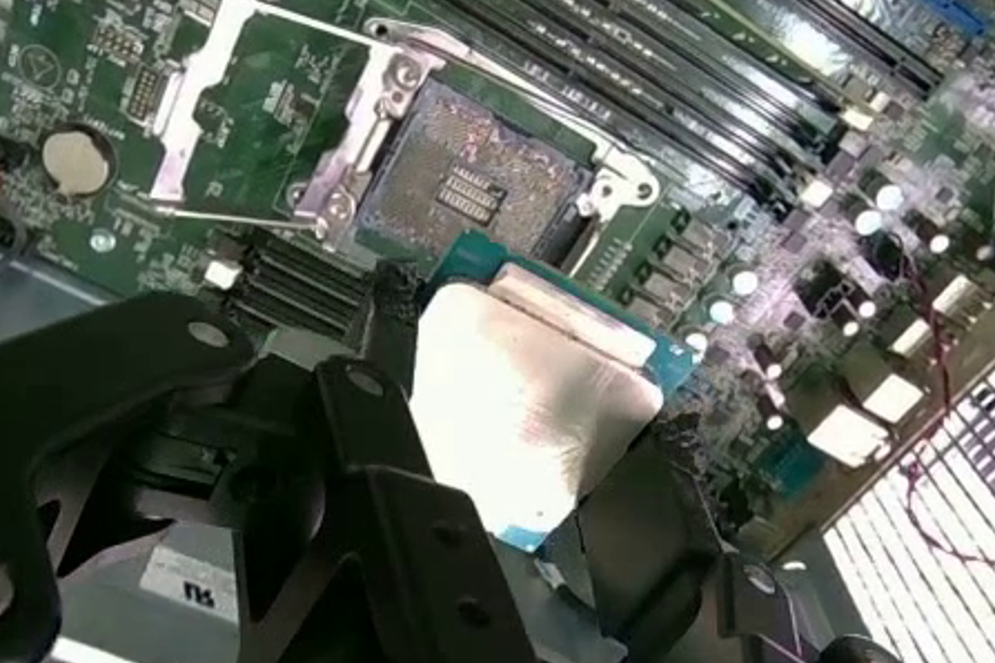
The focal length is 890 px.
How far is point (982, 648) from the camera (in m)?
0.24
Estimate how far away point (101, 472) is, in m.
0.10
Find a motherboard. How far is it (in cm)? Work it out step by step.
Position in the image: (753, 127)
Edges: (25, 225), (991, 225)
Span in the image = 991 - 25 = 966 px
Real span ≈ 31.6 cm
Distance from the camera = focal length · real span / span in the image = 890 · 31.6 / 966 = 29.1 cm
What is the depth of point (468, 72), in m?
0.26
